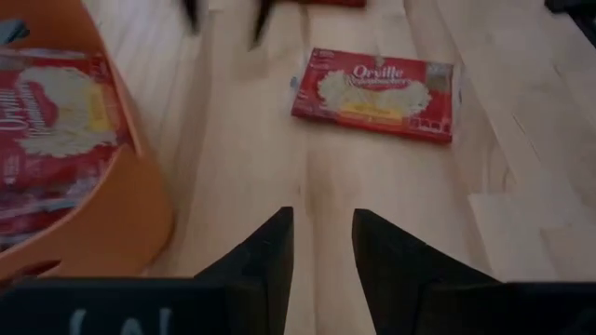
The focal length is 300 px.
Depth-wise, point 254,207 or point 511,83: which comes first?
The nearer to the camera, of point 254,207 and point 511,83, is point 254,207.
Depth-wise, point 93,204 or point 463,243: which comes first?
The nearer to the camera, of point 93,204 and point 463,243, is point 93,204.
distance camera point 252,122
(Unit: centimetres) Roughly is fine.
From the lens, point 252,122 is about 33 cm away.
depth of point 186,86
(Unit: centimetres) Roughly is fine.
Relative to the camera, point 186,86 sits at a depth of 36 cm.
